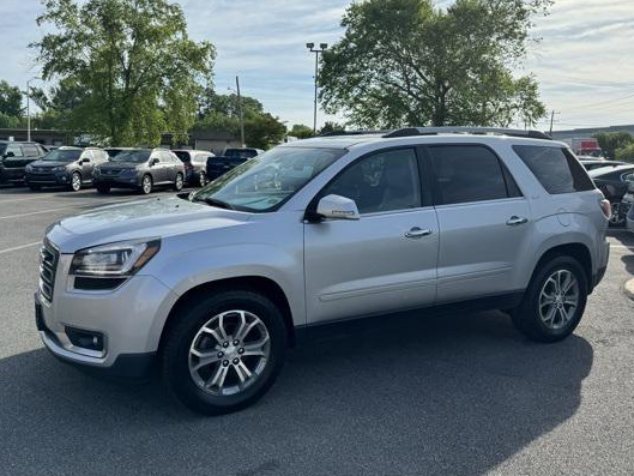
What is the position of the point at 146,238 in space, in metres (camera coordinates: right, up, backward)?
(-1.04, 0.00, -3.46)

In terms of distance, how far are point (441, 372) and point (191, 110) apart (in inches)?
1333

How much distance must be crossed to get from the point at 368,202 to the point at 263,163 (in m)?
1.17

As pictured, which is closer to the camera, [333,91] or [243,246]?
[243,246]

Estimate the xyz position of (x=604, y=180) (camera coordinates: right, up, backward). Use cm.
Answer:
(695, 140, -1387)

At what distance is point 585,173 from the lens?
548 centimetres

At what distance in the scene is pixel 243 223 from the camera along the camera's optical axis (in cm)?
370

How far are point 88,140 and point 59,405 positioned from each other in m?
39.0

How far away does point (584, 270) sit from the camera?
17.4ft

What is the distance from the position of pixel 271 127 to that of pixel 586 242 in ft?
218

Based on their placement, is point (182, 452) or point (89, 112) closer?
point (182, 452)

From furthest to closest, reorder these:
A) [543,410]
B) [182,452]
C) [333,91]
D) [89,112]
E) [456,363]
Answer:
[333,91] → [89,112] → [456,363] → [543,410] → [182,452]

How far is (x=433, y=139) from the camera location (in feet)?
15.2

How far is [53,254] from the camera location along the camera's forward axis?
3666 mm

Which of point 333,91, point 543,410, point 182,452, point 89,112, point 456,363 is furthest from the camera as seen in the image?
point 333,91

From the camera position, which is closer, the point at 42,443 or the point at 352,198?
the point at 42,443

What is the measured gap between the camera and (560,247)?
516 cm

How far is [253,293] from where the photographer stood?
370cm

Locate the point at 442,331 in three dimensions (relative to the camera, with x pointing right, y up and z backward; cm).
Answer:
(120, -89, -546)

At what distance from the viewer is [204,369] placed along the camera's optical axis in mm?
3665

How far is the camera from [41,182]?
2052cm

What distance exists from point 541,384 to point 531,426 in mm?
725

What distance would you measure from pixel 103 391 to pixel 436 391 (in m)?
2.35
